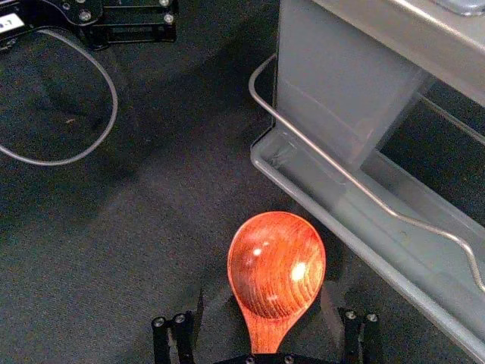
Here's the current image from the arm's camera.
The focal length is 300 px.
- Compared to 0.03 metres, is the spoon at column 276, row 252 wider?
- Yes
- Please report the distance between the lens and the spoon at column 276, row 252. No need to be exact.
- Around 8 inches
